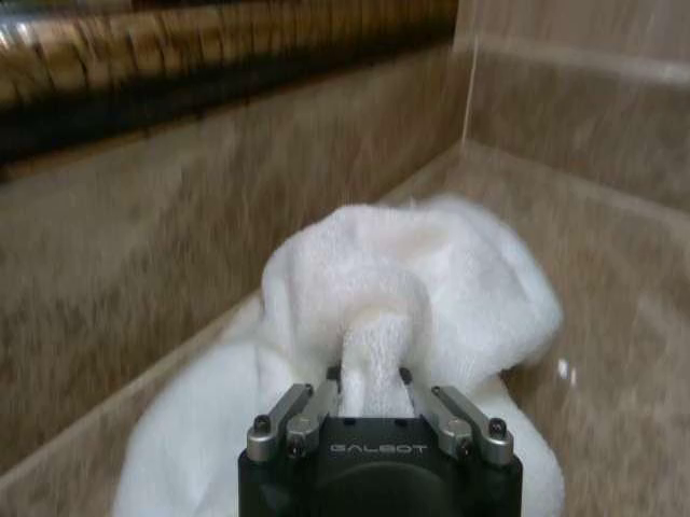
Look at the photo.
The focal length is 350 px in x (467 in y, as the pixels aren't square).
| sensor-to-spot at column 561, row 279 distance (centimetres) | 37.2 |
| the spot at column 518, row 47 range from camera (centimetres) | 49.9 |
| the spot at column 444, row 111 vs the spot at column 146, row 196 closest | spot at column 146, row 196 |
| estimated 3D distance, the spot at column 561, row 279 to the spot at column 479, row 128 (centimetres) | 25.1 |
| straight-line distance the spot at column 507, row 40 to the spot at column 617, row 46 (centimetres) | 13.4 |
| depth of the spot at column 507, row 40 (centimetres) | 50.6 |
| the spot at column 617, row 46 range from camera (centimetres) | 43.3 |
